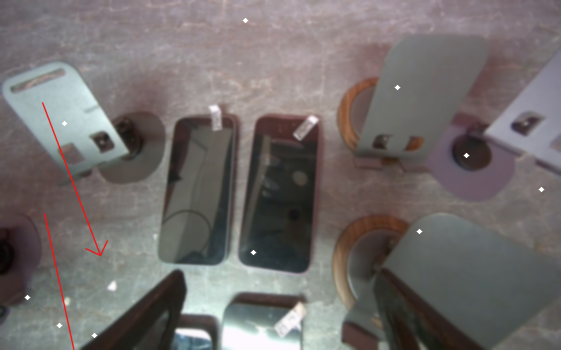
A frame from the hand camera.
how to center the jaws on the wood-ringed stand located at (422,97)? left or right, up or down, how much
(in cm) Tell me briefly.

Just 11.4cm to the right and 6.6cm up.

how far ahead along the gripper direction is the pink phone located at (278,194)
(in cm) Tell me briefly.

10.6cm forward.

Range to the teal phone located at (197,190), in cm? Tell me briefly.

About 20.8cm.

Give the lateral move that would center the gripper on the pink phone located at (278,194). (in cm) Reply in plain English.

Roughly 0.3cm to the right for the pink phone located at (278,194).

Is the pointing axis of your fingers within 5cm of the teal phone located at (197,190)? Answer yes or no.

No

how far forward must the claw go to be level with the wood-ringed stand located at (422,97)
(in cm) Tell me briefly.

About 9.7cm, forward only.

